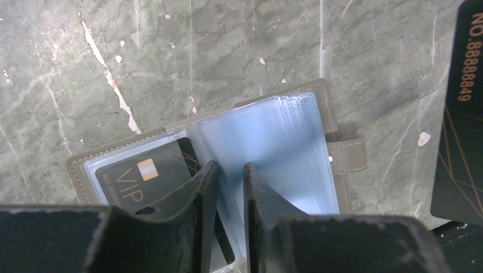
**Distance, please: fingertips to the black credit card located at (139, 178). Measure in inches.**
approx. 2.1 inches

